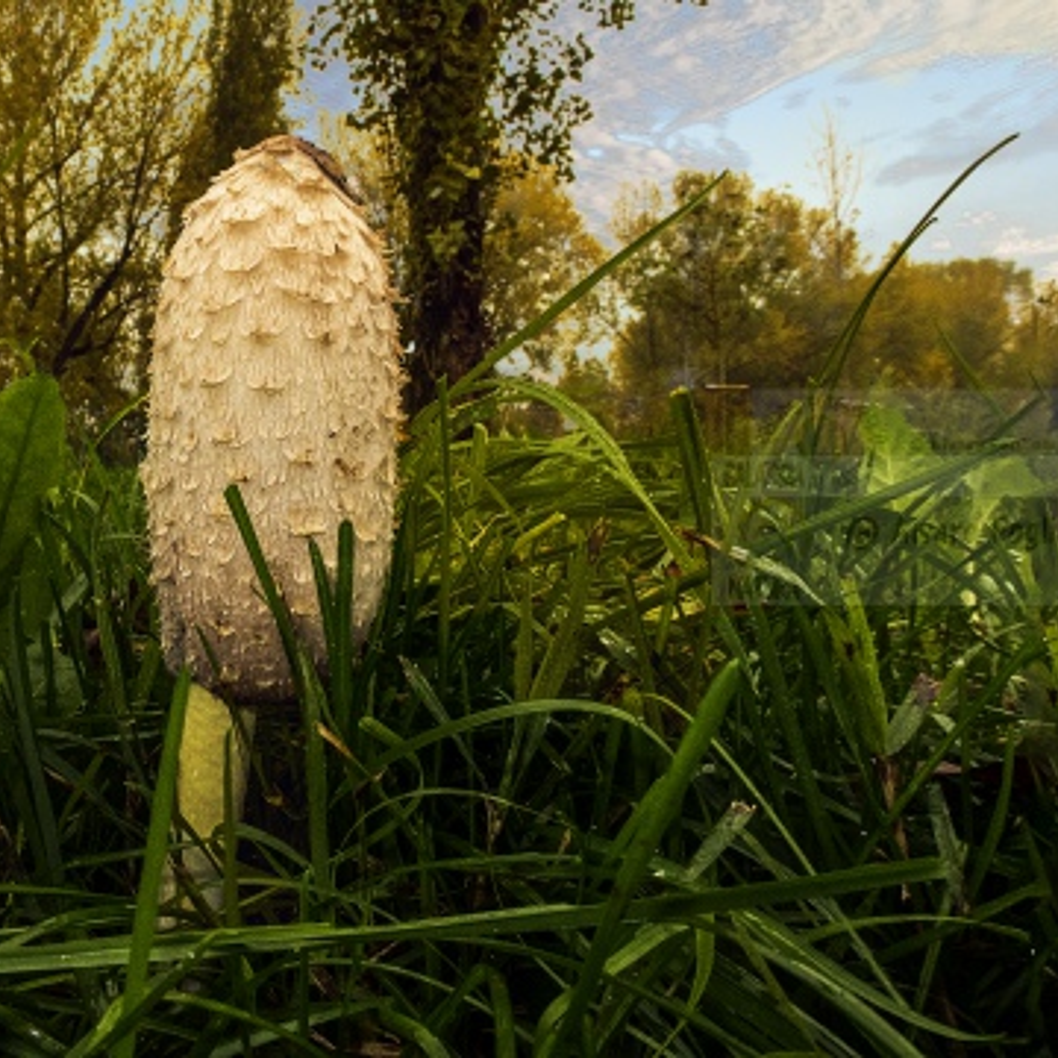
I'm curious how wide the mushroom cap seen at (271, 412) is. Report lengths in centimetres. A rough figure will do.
5
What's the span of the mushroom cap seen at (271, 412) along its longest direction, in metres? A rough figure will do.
0.12
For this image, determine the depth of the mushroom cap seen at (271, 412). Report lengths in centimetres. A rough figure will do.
43
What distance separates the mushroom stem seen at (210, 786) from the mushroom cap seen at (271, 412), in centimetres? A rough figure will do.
8
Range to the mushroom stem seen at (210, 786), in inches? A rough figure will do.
17
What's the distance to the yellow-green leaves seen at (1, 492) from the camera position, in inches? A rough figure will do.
17
